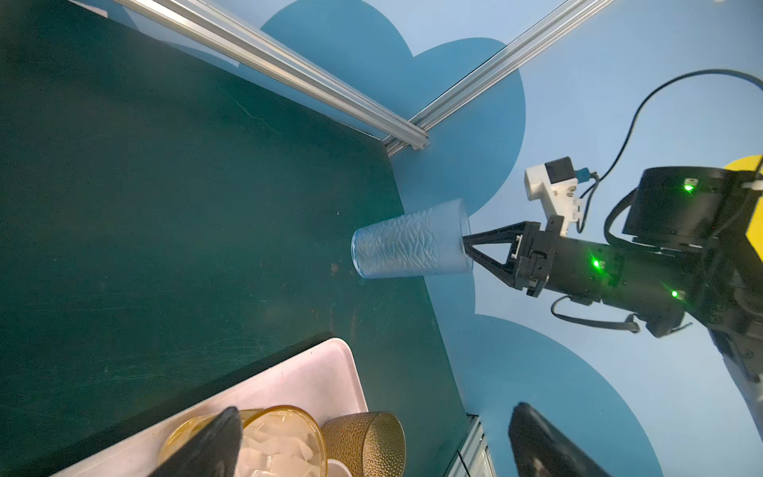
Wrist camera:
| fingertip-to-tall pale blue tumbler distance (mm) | 247 |
